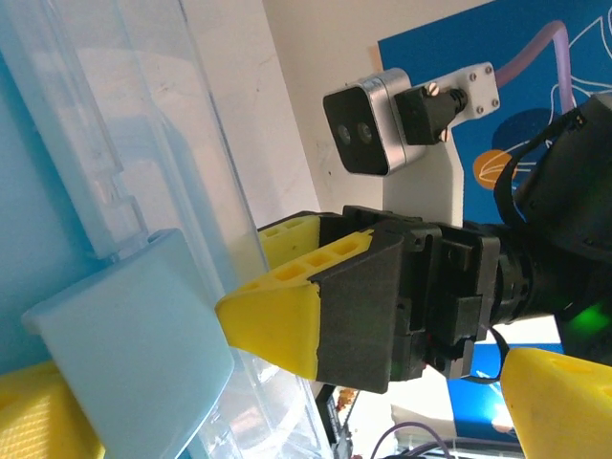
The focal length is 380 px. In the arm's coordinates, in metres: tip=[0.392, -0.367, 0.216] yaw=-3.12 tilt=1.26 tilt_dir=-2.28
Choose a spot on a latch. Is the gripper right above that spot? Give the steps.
Latch: at (134, 354)
Going straight down, the gripper lands: left of the image
Offset right in the image ≈ -0.027 m (as if seen from straight overhead; perspective puts the point's pixel right of the landing spot)
Offset up in the image ≈ 0.004 m
Image right, in the arm's axes = (cos(yaw), sin(yaw)) = (cos(-3.12), sin(-3.12)) = (-1.000, -0.022)
Image up, in the arm's axes = (-sin(yaw), cos(yaw)) = (0.022, -1.000)
Move = offset right × image right + offset up × image up = -0.027 × (-1.000, -0.022) + 0.004 × (0.022, -1.000) = (0.027, -0.003) m
Target = tip + move = (0.392, -0.367) + (0.027, -0.003) = (0.419, -0.370) m
Distance to move = √(0.027² + (-0.003)²) = 0.027 m
Lined up (within 0.02 m)? 0.027 ≥ 0.02, so no
